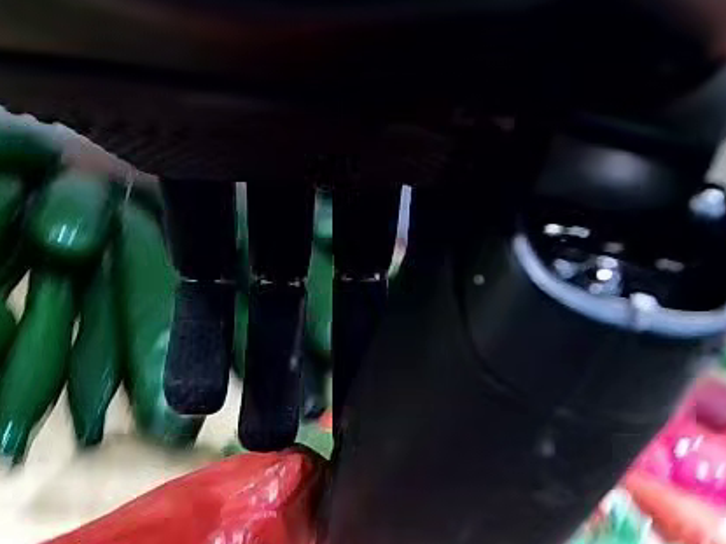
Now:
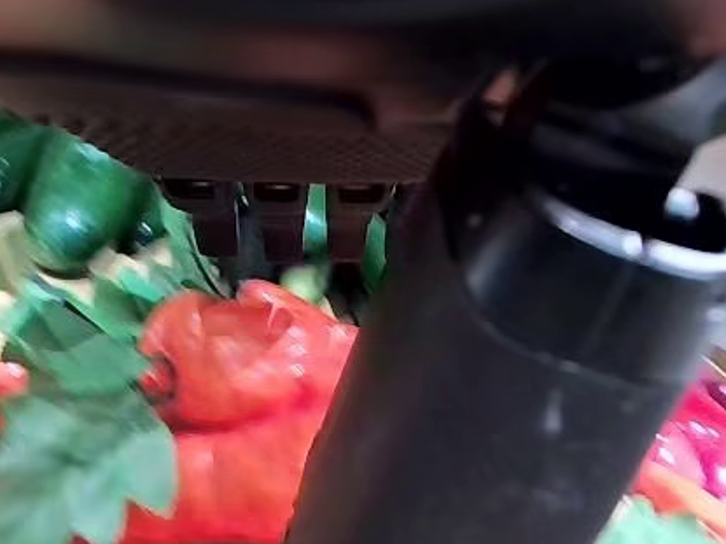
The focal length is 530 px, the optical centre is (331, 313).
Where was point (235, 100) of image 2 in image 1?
on the gripper
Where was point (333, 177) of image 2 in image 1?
on the gripper
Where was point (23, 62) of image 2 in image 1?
on the gripper
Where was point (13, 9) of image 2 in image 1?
on the gripper
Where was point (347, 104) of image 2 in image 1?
on the gripper
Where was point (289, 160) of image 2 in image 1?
on the gripper
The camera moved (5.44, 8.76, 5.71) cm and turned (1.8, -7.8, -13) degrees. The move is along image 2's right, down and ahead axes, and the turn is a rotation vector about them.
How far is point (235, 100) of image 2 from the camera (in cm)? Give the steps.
Match in image 1: it moves with the camera, so can't triangulate
Depth by eye ≈ 5.3 cm
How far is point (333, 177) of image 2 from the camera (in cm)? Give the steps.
Match in image 1: it moves with the camera, so can't triangulate
Depth by eye ≈ 8.5 cm
